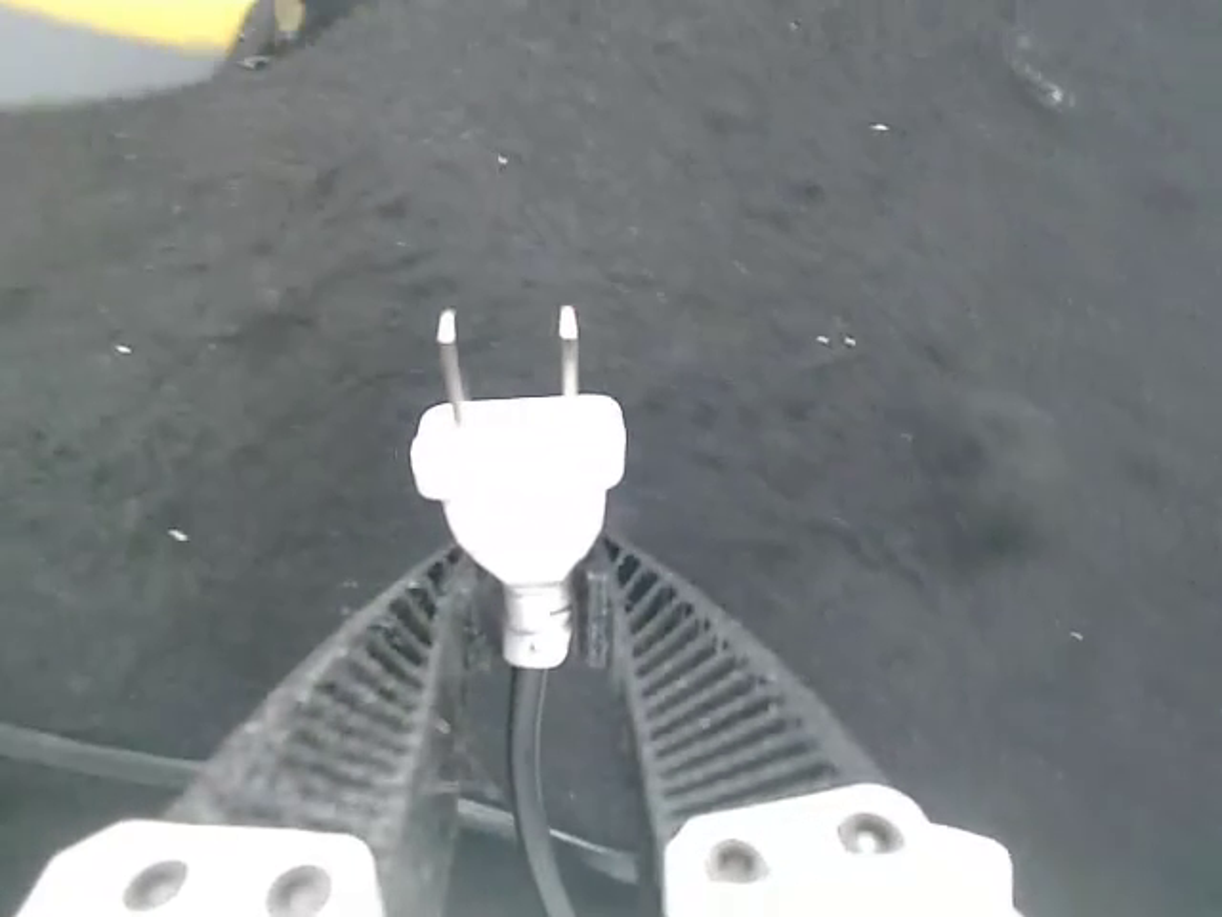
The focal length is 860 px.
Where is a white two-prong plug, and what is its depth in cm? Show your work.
Location: (520, 472)
Edge pixels: (411, 456), (605, 500)
Size in pixels = √((605 − 411)² + (500 − 456)²) = 199 px
True size ≈ 2.6 cm
Distance = focal length × true size ÷ size in pixels = 860 × 2.6 ÷ 199 = 11.2 cm
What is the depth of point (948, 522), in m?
0.197
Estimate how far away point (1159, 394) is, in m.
0.217
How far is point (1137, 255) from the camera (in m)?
0.228
